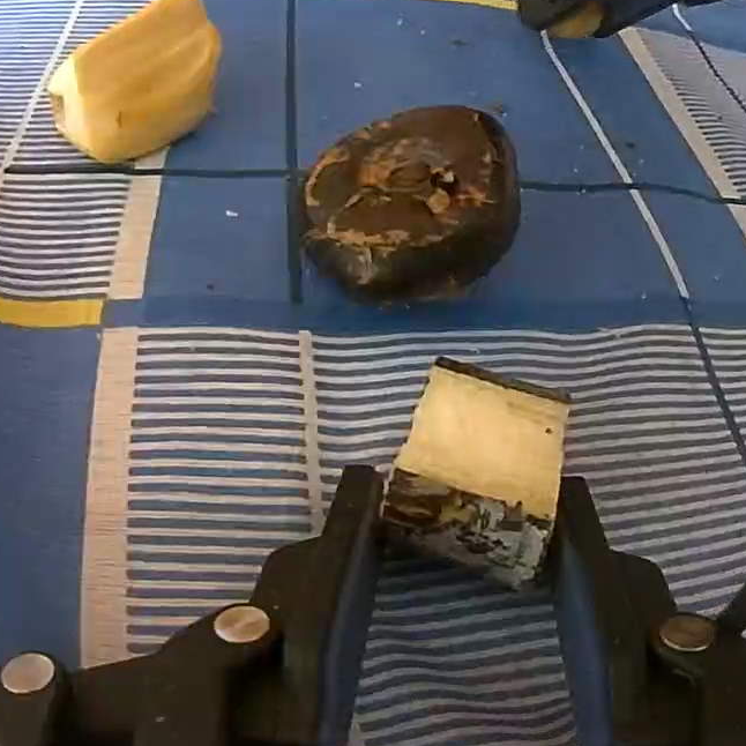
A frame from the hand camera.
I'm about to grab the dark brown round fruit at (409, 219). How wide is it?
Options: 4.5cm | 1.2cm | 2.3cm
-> 4.5cm
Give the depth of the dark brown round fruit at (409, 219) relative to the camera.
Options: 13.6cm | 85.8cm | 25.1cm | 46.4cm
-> 13.6cm
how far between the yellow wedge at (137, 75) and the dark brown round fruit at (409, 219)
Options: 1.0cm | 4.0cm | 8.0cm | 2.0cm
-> 8.0cm
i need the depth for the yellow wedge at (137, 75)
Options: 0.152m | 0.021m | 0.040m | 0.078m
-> 0.152m
